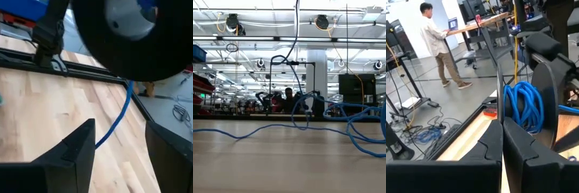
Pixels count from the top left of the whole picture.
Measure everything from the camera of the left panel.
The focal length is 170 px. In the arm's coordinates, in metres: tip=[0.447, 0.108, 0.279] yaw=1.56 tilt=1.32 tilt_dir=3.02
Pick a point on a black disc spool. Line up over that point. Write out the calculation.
Black disc spool: at (147, 32)
Going straight down, the gripper lands at: (121, 126)
Gap right in the picture ≈ -0.016 m (measured parallel to the ground, though from here the point appears right of the landing spot)
Gap up in the picture ≈ 0.002 m
Picture right, in the arm's axes = (cos(yaw), sin(yaw)) = (cos(1.56), sin(1.56)) = (0.011, 1.000)
Picture up, in the arm's axes = (-sin(yaw), cos(yaw)) = (-1.000, 0.011)
Move = gap right · picture right + gap up · picture up = -0.016 · (0.011, 1.000) + 0.002 · (-1.000, 0.011) = (-0.002, -0.016) m
Target = tip + move = (0.447, 0.108) + (-0.002, -0.016) = (0.445, 0.092) m
Distance to move = √((-0.002)² + (-0.016)²) = 0.016 m
Lined up to begin with (within 0.02 m)? 0.016 < 0.02, so yes
